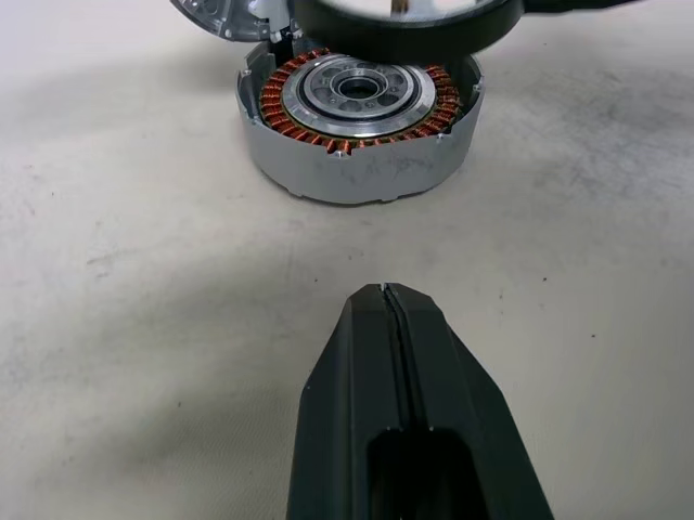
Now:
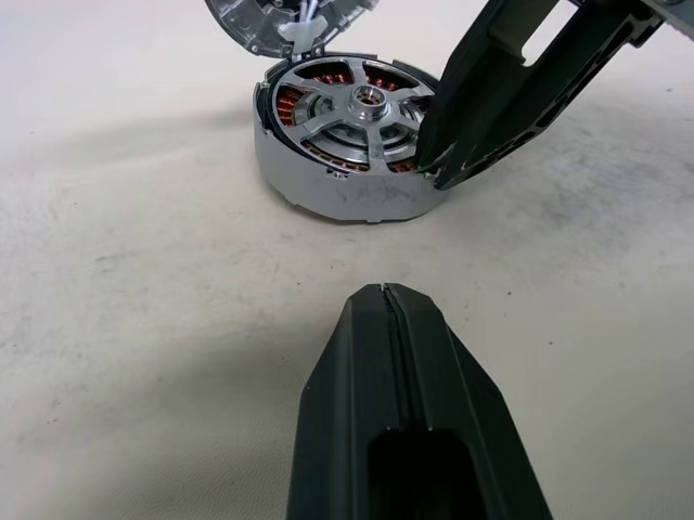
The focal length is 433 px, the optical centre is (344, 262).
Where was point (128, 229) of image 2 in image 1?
[118, 222]
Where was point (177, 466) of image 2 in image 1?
[209, 503]
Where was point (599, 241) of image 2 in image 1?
[635, 210]
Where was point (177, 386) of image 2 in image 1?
[197, 410]
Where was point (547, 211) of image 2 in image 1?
[577, 177]
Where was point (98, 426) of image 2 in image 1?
[117, 462]
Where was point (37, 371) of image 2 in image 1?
[41, 401]
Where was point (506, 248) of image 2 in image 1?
[537, 224]
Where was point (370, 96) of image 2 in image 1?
moved
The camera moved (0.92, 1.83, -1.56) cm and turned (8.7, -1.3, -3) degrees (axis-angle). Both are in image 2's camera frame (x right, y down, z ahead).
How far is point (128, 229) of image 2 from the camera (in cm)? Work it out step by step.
Same point in image 1: (118, 222)
Lens distortion: small
Corrected for the turn = (118, 222) rotated by (-8.7, 1.3, 3) degrees = (132, 277)
Disparity in y = 277 − 229 = 48 px
Pixels from centre = 277 − 262 = 15 px
Depth = (focal length × move down − pixels from centre × move ahead) ÷ disparity = (433 × 1.83 − 15 × (-1.56)) ÷ 48 = (792.39 − (-23.4)) ÷ 48 = 815.79 ÷ 48 = 17.0 cm
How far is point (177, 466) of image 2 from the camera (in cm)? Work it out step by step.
Same point in image 1: (209, 503)
Lens distortion: small
Corrected for the turn = (209, 503) rotated by (-8.7, 1.3, 3) degrees = (191, 587)
Disparity in y = 587 − 466 = 121 px
Pixels from centre = 587 − 262 = 325 px
Depth = (focal length × move down − pixels from centre × move ahead) ÷ disparity = (433 × 1.83 − 325 × (-1.56)) ÷ 121 = (792.39 − (-507)) ÷ 121 = 1299.39 ÷ 121 = 10.7 cm
